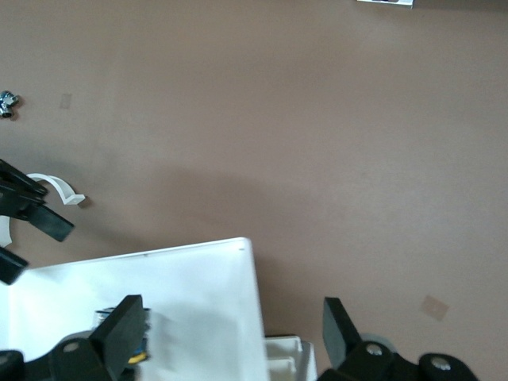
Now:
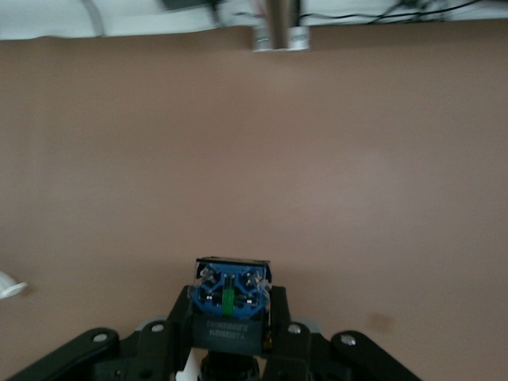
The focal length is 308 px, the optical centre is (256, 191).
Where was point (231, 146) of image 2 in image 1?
[310, 97]
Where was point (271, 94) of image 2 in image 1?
[363, 49]
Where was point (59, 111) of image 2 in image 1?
[142, 35]
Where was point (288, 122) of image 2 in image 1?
[376, 81]
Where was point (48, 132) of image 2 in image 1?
[128, 55]
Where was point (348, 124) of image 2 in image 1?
[443, 93]
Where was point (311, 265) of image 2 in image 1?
[371, 234]
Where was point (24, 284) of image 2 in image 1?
[82, 196]
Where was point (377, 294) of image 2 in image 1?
[437, 278]
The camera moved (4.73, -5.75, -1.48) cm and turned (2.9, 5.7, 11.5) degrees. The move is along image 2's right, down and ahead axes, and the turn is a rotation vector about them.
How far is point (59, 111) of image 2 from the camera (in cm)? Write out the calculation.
Same point in image 1: (142, 35)
Lens distortion: small
Without the rotation = (142, 35) rotated by (-2.9, -5.7, -11.5) degrees = (80, 76)
Disparity in y = 76 − 111 = -35 px
Pixels from centre = 76 − 191 = -115 px
Depth = (focal length × move down − pixels from centre × move ahead) ÷ disparity = (308 × (-5.75) − (-115) × (-1.48)) ÷ (-35) = (-1771 − 170.2) ÷ (-35) = -1941.2 ÷ (-35) = 55.5 cm
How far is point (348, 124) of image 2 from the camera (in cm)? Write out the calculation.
Same point in image 1: (443, 93)
Lens distortion: small
Without the rotation = (443, 93) rotated by (-2.9, -5.7, -11.5) degrees = (381, 84)
Disparity in y = 84 − 124 = -40 px
Pixels from centre = 84 − 191 = -107 px
Depth = (focal length × move down − pixels from centre × move ahead) ÷ disparity = (308 × (-5.75) − (-107) × (-1.48)) ÷ (-40) = (-1771 − 158.36) ÷ (-40) = -1929.36 ÷ (-40) = 48.2 cm
